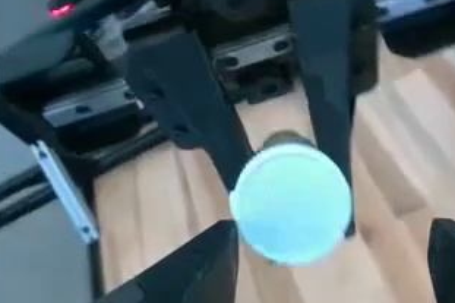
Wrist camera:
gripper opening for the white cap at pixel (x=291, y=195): 0.027 m
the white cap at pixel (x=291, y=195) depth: 0.106 m
